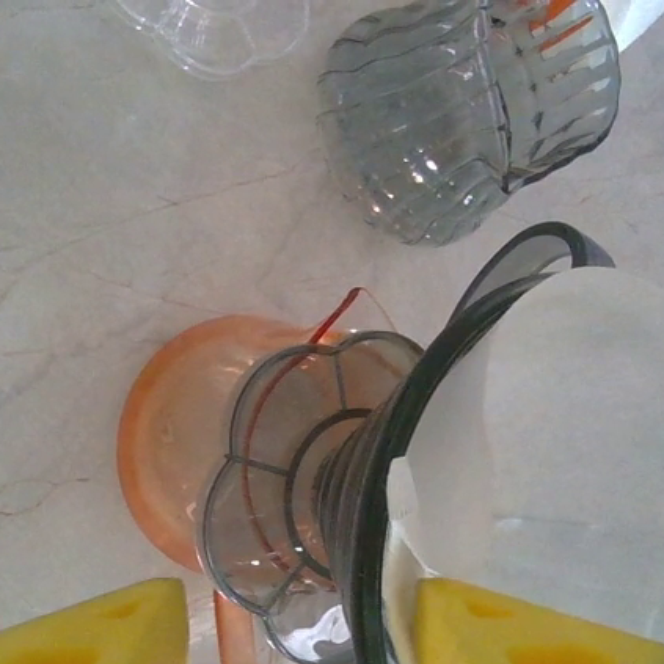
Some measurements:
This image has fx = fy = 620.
- If the camera photo were rotated 180 degrees, which side of the grey pitcher at (430,127) would the orange server at (171,441) appear on: left or right?
= right
- With left and right reversed by mistake, which of the grey pitcher at (430,127) or the orange server at (171,441) would be picked as 'the one on the right'?
= the orange server
